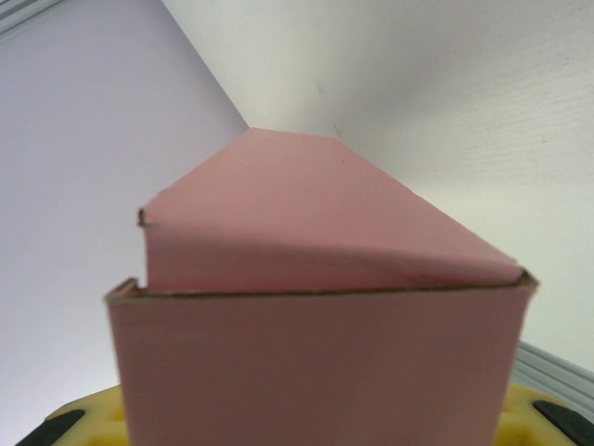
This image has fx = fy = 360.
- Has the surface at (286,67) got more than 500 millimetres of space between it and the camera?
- no
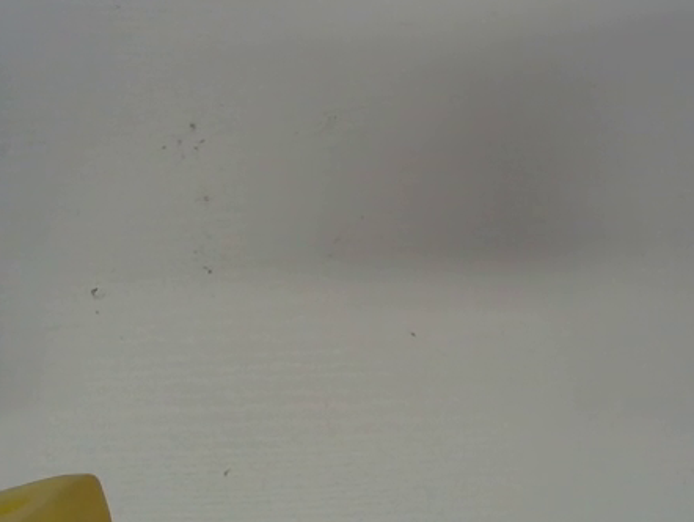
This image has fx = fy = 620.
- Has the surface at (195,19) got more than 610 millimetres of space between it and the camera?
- no
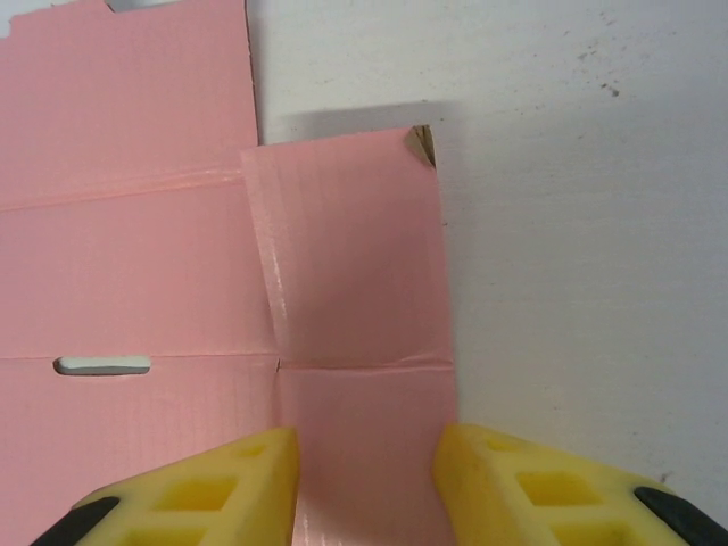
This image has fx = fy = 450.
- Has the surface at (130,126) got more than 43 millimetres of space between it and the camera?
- yes
